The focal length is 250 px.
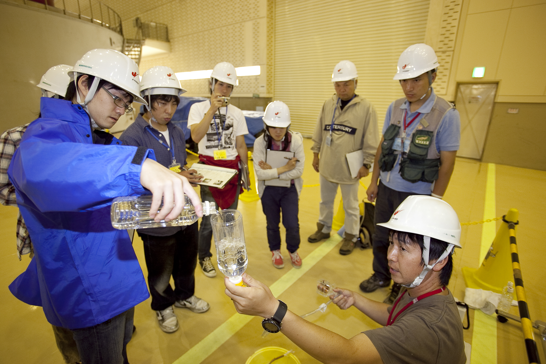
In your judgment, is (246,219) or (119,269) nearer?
(119,269)

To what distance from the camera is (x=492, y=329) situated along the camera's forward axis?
8.50ft

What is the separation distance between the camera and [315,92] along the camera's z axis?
41.3ft

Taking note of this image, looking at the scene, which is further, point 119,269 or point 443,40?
point 443,40

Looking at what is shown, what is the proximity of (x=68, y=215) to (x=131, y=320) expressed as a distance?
1.08 meters

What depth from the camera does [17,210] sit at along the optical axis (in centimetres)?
562

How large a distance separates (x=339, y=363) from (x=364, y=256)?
2.84 meters

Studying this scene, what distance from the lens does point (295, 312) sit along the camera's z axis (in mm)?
2752

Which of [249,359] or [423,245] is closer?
[423,245]

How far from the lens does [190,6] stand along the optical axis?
16.2 meters

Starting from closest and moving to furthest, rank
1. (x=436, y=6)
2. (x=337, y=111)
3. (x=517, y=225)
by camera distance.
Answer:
1. (x=337, y=111)
2. (x=517, y=225)
3. (x=436, y=6)

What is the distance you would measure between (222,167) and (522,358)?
355cm

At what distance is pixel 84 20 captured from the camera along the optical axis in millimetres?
9469

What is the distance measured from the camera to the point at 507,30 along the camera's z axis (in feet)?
25.2

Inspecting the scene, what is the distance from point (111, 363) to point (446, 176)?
3.18m

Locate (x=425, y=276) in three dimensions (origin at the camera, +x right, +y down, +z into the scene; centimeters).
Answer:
(86, 54, 142)

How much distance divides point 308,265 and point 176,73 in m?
19.7

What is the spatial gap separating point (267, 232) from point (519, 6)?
33.3 ft

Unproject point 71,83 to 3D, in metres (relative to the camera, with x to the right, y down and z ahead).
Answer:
(-1.12, -0.55, 1.40)

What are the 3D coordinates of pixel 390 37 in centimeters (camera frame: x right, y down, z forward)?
(460, -566, 984)

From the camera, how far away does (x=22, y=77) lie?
24.5 feet

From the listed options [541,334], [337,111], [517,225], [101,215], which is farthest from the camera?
[517,225]

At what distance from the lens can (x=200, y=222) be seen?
3527 millimetres
